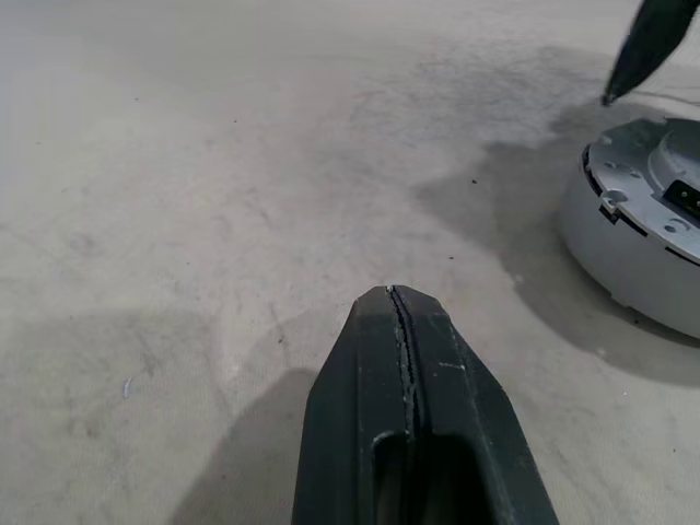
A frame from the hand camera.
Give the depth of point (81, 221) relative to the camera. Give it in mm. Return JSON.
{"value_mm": 150}
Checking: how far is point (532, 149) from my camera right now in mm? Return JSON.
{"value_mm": 202}
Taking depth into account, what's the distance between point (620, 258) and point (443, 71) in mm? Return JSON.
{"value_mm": 176}
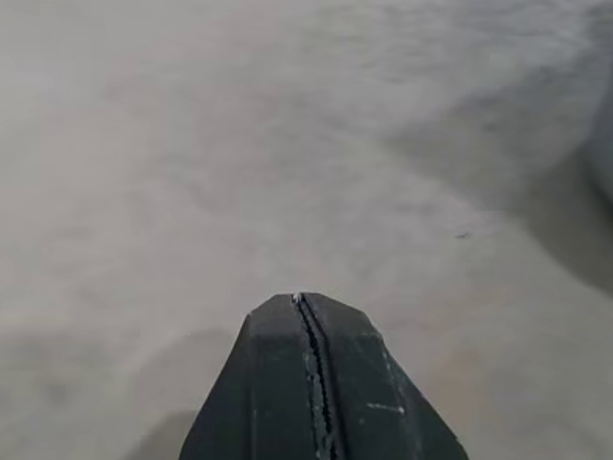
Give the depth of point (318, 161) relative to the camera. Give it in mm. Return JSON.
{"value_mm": 173}
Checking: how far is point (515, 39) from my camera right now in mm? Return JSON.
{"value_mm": 228}
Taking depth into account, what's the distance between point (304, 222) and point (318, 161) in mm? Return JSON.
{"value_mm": 26}
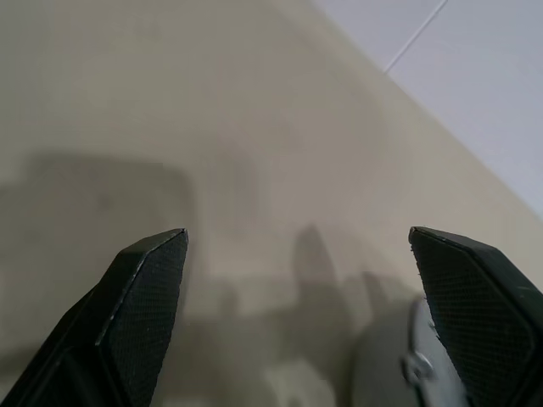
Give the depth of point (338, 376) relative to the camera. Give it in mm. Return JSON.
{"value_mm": 127}
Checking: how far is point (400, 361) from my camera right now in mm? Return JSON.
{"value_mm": 112}
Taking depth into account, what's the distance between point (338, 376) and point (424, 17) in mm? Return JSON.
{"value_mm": 483}
